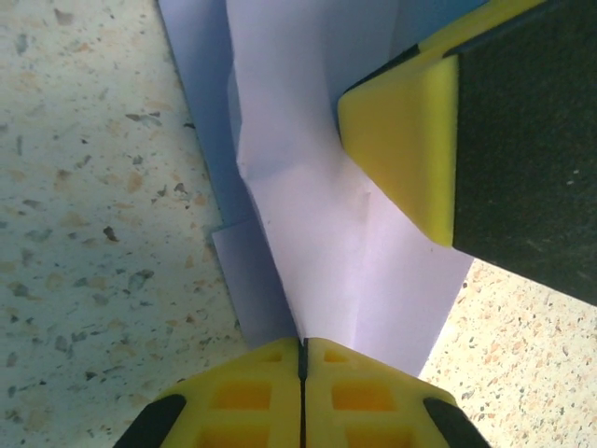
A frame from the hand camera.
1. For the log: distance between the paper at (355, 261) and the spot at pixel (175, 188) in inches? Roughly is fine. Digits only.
2
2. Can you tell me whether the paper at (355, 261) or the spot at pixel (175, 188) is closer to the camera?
spot at pixel (175, 188)
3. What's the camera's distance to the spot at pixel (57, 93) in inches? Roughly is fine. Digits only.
3
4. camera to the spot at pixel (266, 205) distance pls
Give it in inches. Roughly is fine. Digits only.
4
